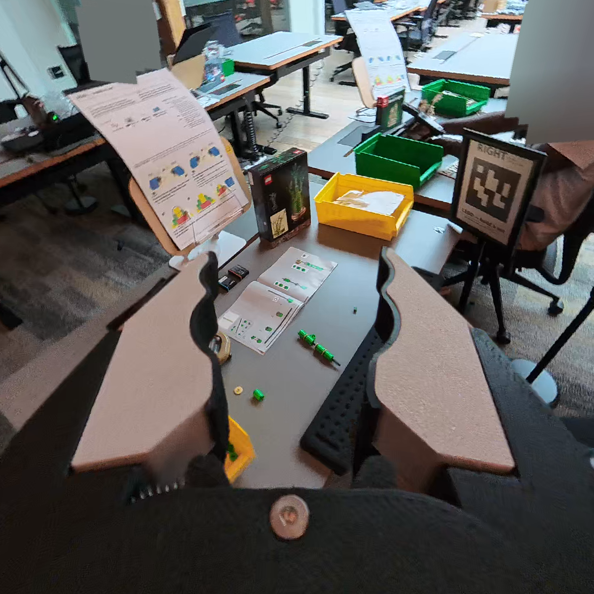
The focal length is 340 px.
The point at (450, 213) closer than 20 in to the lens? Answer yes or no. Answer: No
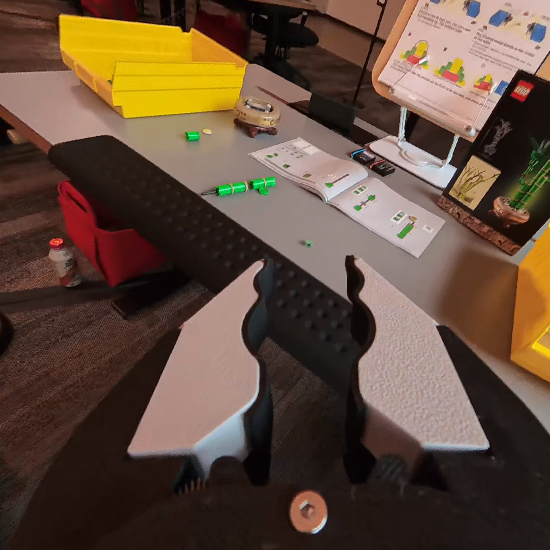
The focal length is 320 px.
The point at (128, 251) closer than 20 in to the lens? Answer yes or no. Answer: No
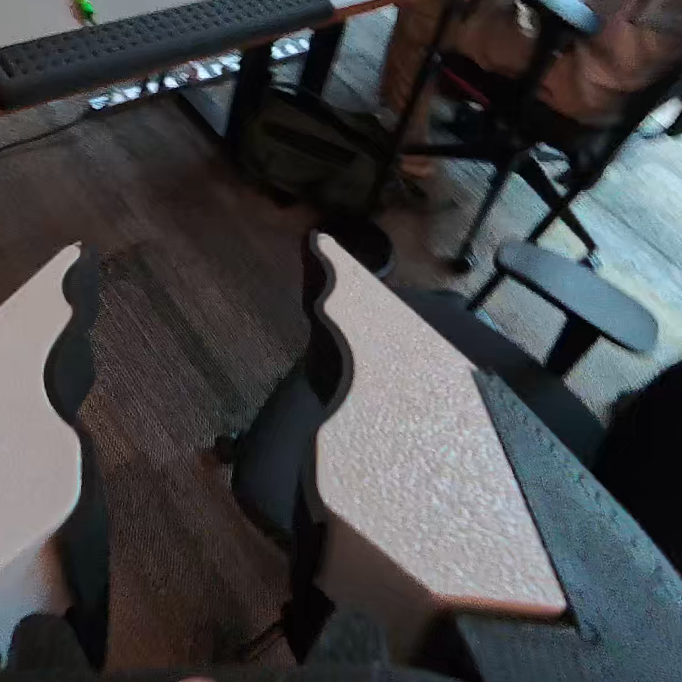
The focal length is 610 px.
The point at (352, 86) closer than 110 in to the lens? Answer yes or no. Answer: Yes
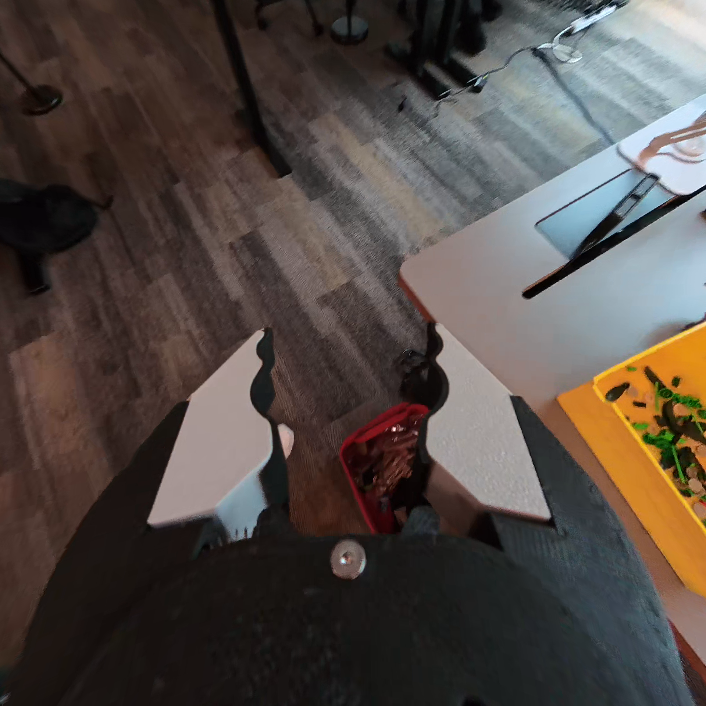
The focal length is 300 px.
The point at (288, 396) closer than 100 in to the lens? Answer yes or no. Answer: Yes
